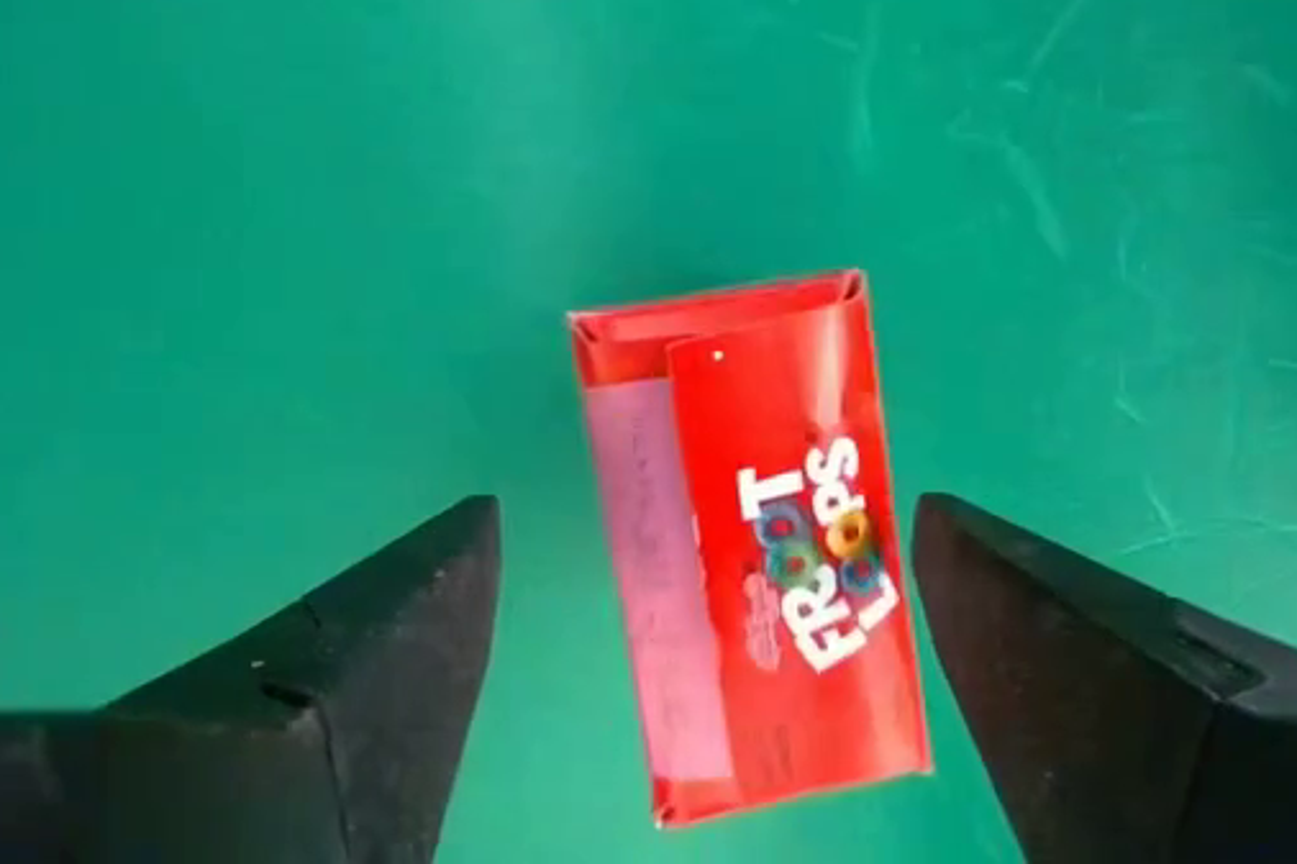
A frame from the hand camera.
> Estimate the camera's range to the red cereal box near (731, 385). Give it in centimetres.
11cm
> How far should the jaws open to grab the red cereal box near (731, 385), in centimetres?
4cm
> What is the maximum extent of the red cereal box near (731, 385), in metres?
0.07m
